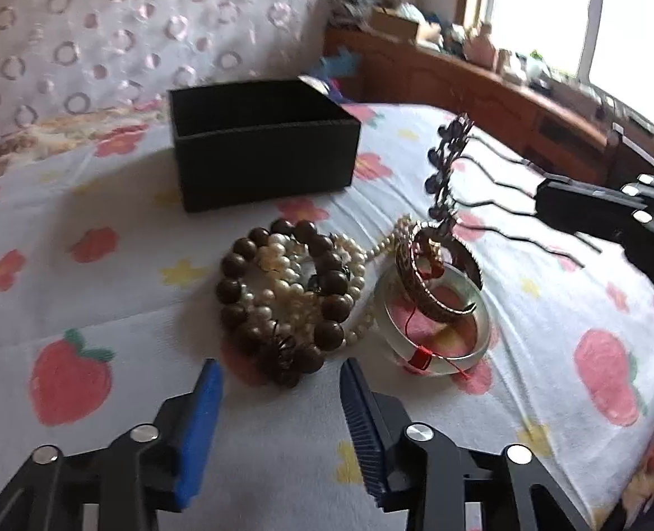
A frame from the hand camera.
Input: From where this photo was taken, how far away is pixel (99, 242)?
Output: 19.0 centimetres
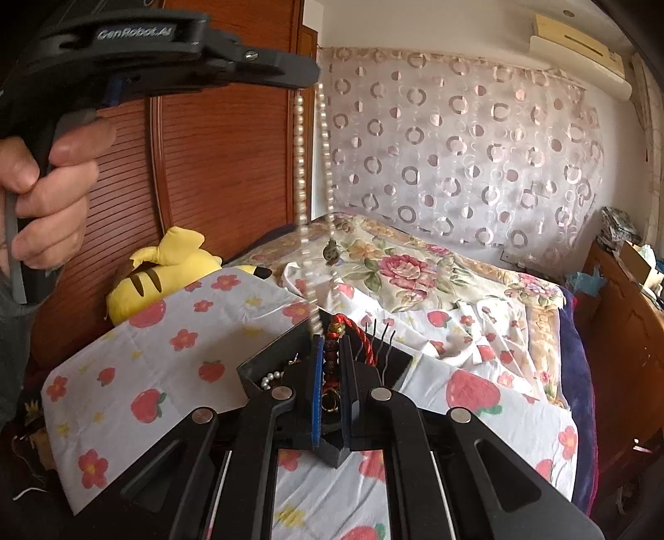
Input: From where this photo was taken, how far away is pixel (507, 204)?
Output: 147.1 centimetres
